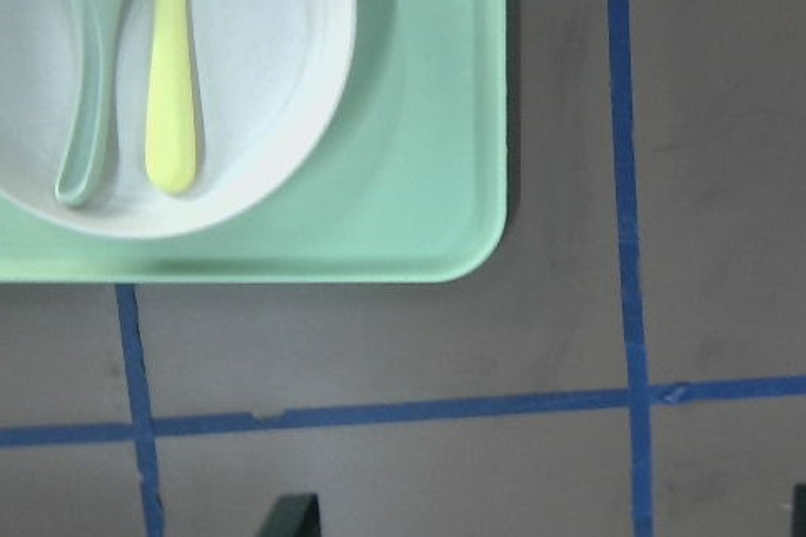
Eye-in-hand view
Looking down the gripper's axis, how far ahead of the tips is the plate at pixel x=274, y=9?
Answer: It's 20.6 centimetres.
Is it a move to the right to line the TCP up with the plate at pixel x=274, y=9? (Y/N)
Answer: N
